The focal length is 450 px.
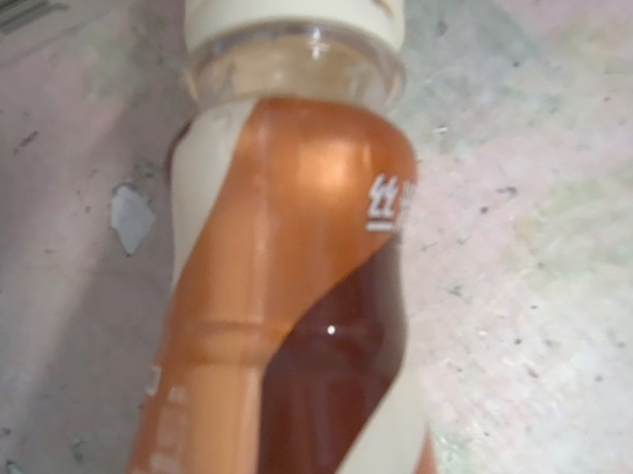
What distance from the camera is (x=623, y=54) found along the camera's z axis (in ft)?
0.345

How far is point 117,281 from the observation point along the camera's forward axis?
0.094 meters

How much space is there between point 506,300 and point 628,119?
0.041 meters

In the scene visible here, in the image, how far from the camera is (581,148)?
103 mm

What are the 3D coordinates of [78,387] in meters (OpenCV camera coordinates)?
(-0.053, 0.031, 0.092)

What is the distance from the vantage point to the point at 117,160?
96mm

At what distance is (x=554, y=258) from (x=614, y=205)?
1.5 cm

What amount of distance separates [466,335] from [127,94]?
86 millimetres

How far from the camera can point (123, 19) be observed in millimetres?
98

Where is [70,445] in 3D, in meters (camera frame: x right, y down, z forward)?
(-0.056, 0.044, 0.090)

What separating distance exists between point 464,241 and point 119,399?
81mm

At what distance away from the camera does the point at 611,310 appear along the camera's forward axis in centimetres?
10.2

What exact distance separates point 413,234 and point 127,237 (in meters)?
0.061

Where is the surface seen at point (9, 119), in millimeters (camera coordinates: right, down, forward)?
(-65, -23, 95)

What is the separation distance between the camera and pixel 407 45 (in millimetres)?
102

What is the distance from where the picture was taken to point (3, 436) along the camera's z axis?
0.294 feet

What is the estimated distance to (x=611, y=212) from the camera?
10.3cm

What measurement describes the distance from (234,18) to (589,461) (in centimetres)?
10.9
